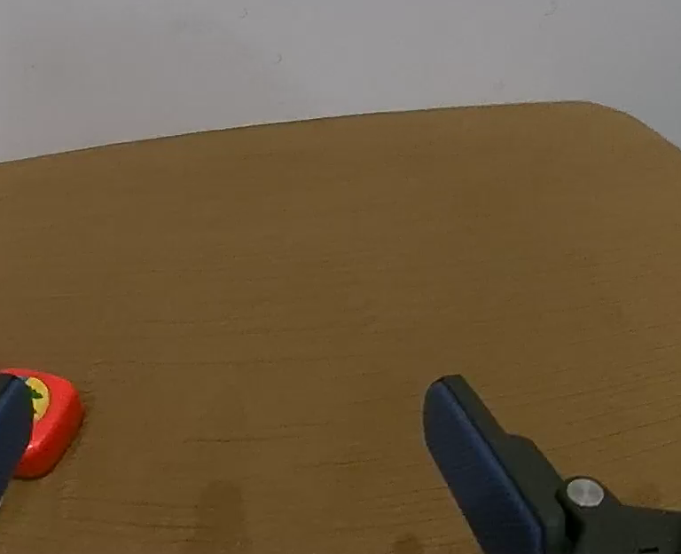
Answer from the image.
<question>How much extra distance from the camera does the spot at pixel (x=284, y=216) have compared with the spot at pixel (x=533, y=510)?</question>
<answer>23.5 centimeters.</answer>
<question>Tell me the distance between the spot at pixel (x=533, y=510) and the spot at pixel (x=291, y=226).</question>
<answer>24.3 centimeters.</answer>
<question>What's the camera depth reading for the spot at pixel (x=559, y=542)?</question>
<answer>7.1 centimeters.</answer>
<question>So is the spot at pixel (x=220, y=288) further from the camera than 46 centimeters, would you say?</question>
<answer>No.</answer>
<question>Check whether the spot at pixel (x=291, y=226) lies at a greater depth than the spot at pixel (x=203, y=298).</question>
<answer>Yes.</answer>
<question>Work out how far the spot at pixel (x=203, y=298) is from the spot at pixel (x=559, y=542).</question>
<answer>20.7 centimeters.</answer>
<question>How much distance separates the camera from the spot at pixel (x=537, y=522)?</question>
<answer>7.3 centimeters.</answer>
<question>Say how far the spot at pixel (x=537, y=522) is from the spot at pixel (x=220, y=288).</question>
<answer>20.7 centimeters.</answer>
